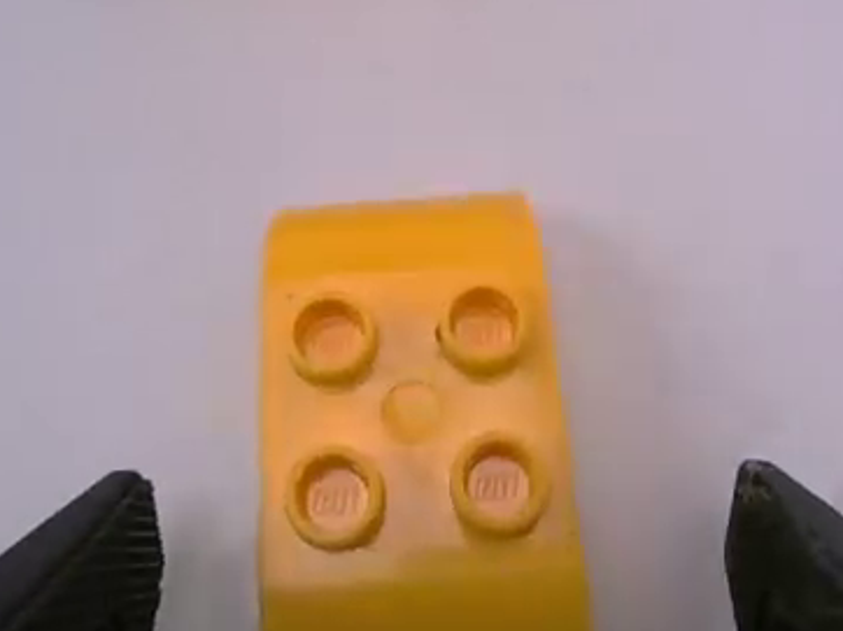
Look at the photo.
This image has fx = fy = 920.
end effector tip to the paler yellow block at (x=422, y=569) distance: 0.011 meters
